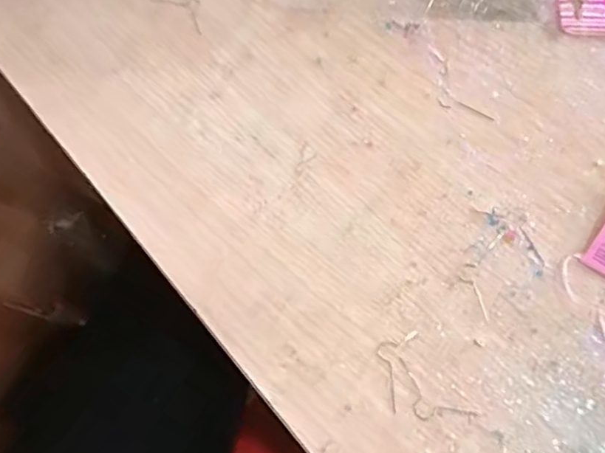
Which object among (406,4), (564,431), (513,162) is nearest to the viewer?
(564,431)

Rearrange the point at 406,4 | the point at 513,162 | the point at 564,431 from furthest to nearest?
1. the point at 406,4
2. the point at 513,162
3. the point at 564,431

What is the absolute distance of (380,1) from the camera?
33.0 centimetres

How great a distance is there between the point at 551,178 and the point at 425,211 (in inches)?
2.73

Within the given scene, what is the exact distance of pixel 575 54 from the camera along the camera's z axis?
1.006ft

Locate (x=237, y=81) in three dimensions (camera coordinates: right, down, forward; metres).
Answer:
(-0.038, -0.086, 0.326)

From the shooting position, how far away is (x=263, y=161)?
0.31 metres

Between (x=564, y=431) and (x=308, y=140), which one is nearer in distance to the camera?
(x=564, y=431)

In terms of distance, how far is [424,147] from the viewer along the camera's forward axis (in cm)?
29.9

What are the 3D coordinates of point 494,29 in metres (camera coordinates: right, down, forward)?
(0.114, -0.116, 0.317)

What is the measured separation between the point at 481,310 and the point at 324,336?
0.08 m

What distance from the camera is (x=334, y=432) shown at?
25.9cm

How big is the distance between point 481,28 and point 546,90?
0.177ft

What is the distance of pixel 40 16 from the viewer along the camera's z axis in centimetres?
35.0

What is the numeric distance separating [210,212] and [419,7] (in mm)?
176

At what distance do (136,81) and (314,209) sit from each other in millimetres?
133

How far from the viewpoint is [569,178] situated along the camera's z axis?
0.28 m

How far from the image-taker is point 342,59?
32.2cm

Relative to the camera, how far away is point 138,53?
0.33 m

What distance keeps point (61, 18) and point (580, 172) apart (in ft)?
1.05

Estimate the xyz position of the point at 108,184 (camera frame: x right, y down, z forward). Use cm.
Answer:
(-10.6, -2.4, 30.9)

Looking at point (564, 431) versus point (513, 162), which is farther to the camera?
point (513, 162)

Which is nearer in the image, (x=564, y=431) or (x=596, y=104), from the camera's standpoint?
(x=564, y=431)
